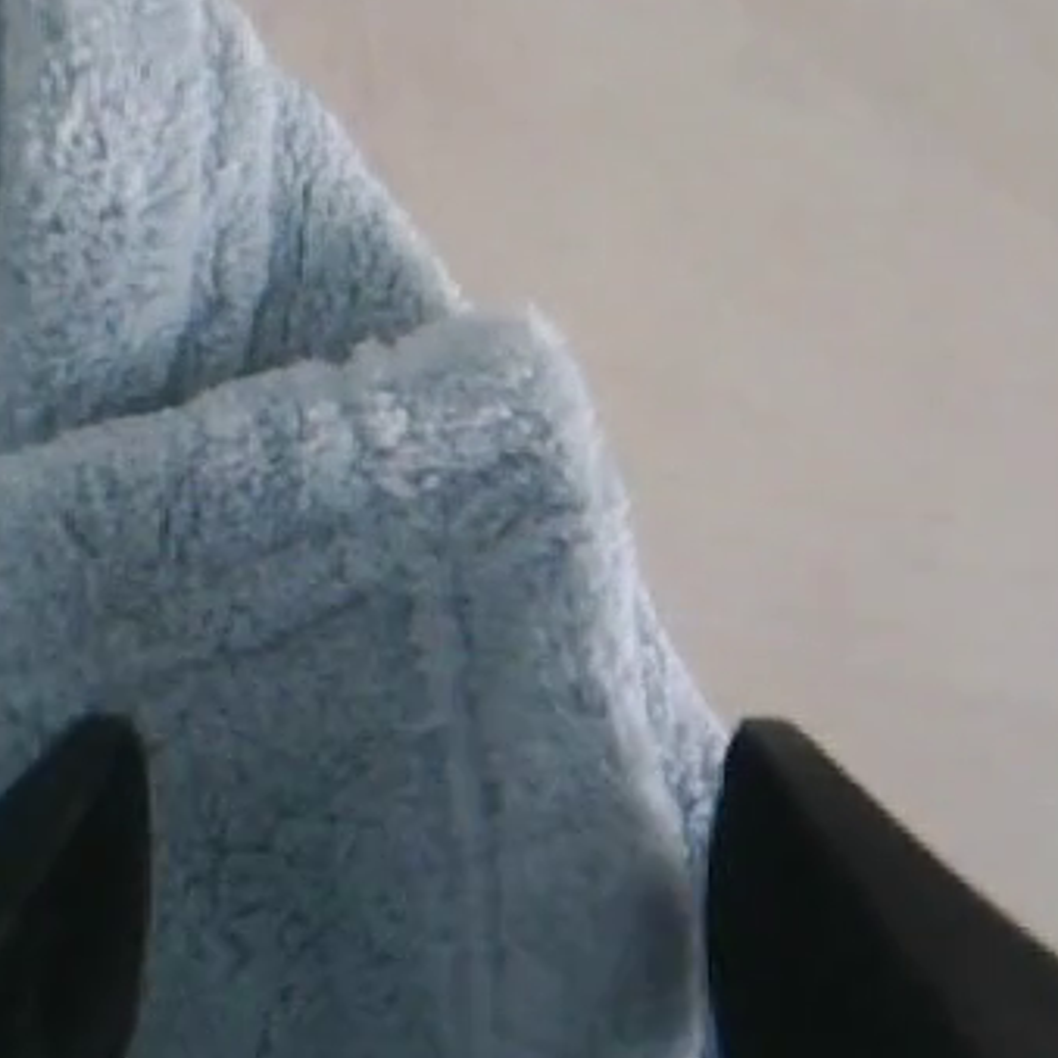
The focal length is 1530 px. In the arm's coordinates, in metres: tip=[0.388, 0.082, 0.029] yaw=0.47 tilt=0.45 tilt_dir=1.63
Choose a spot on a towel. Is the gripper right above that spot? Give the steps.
Towel: pixel (391, 669)
Where the gripper would land: (414, 796)
Offset right in the picture ≈ -0.001 m
Offset up in the picture ≈ 0.011 m
Picture right, in the arm's axes = (cos(yaw), sin(yaw)) = (cos(0.47), sin(0.47)) = (0.892, 0.453)
Picture up, in the arm's axes = (-sin(yaw), cos(yaw)) = (-0.453, 0.892)
Move = offset right × picture right + offset up × picture up = -0.001 × (0.892, 0.453) + 0.011 × (-0.453, 0.892) = (-0.006, 0.009) m
New position = tip + move = (0.388, 0.082) + (-0.006, 0.009) = (0.382, 0.091) m
Length of the move = √((-0.006)² + 0.009²) = 0.011 m
Lined up (within 0.02 m)? 0.011 < 0.02, so yes
